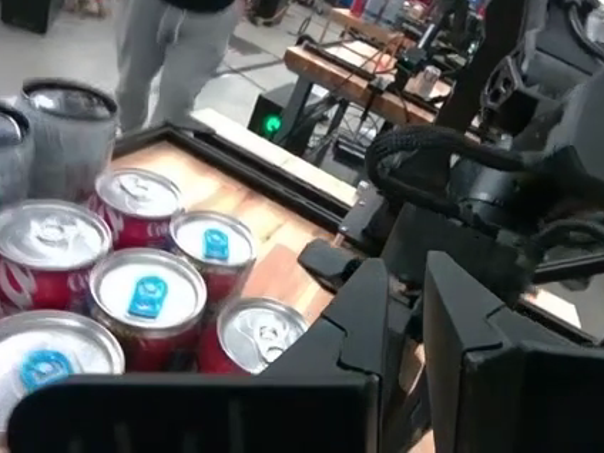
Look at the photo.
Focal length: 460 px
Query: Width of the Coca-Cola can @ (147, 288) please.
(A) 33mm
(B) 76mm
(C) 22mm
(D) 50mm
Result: D
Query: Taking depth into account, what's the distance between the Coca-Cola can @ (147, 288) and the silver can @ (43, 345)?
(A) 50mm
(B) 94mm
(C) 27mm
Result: A
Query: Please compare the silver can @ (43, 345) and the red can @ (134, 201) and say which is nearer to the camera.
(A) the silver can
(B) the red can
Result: A
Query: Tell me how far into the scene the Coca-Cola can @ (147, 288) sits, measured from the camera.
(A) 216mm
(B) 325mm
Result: A
